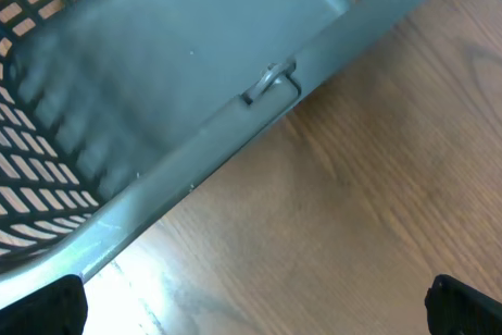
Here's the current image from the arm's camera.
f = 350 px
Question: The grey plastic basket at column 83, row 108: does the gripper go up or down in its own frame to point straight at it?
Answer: Down

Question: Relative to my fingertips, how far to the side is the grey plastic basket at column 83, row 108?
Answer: 18.7cm left

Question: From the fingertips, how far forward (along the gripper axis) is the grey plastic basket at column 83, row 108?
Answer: Approximately 30.4cm

